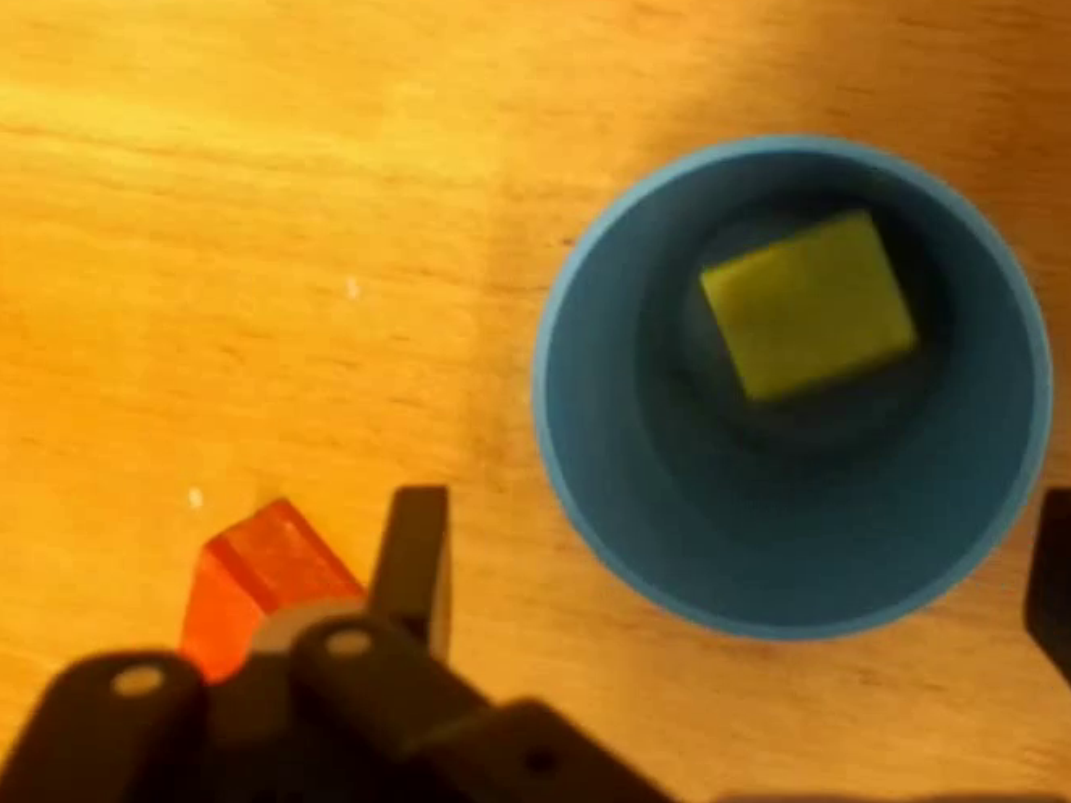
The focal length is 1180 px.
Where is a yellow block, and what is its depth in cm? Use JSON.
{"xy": [813, 307], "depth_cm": 24.3}
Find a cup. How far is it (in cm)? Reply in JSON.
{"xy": [789, 569], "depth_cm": 21.3}
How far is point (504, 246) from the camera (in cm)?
28.6
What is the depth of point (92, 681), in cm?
10.6
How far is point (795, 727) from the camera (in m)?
0.288
